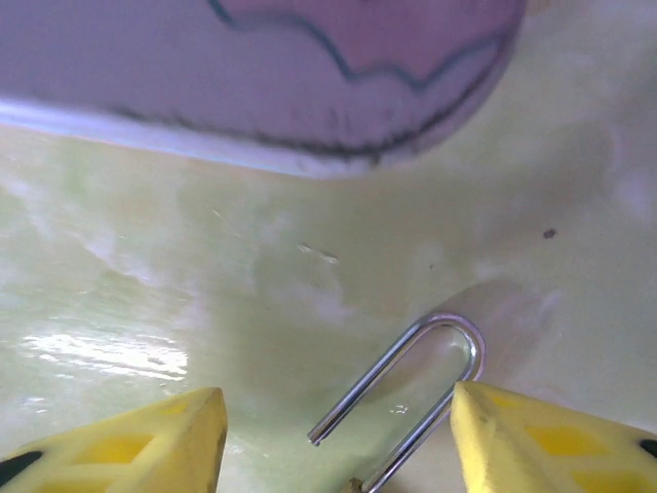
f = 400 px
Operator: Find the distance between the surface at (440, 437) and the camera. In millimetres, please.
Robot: 115
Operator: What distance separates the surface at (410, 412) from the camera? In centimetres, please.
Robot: 11.4
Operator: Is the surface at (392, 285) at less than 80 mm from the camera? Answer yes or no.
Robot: No
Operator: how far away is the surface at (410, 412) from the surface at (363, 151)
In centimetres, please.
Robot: 7.4
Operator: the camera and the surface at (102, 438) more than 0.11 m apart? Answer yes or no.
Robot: No
